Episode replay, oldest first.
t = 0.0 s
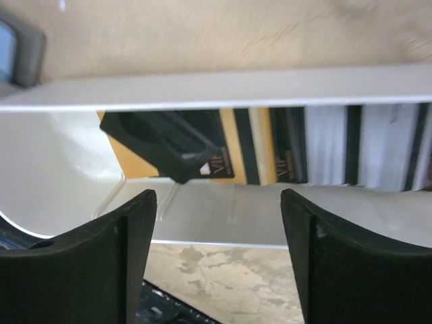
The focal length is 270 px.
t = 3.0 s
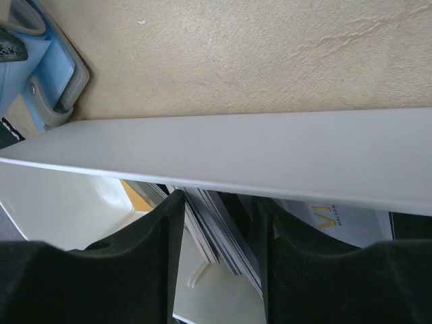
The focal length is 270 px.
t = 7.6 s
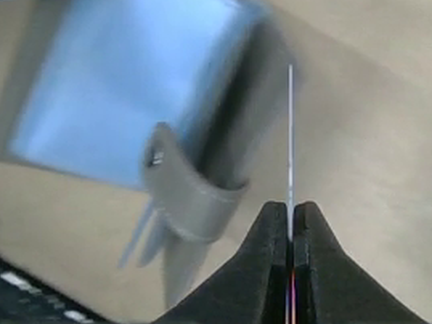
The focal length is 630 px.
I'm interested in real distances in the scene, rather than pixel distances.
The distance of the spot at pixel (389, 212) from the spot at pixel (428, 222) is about 1.7 centimetres.
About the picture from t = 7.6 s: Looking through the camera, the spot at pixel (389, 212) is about 27.0 centimetres away.
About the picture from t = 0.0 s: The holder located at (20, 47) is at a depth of 20.4 centimetres.
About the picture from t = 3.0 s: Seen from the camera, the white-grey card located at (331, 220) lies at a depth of 15.5 centimetres.
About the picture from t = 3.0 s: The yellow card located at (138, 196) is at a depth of 25.0 centimetres.
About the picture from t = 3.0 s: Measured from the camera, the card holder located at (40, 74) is 21.5 centimetres away.
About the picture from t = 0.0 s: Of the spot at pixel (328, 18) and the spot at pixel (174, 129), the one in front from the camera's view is the spot at pixel (328, 18).
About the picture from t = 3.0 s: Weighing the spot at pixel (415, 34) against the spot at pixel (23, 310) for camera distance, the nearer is the spot at pixel (23, 310).
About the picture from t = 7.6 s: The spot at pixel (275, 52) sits 26.2 centimetres from the camera.
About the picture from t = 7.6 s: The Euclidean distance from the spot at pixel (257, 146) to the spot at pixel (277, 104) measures 2.1 centimetres.
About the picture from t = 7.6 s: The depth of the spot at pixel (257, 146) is 27.8 centimetres.
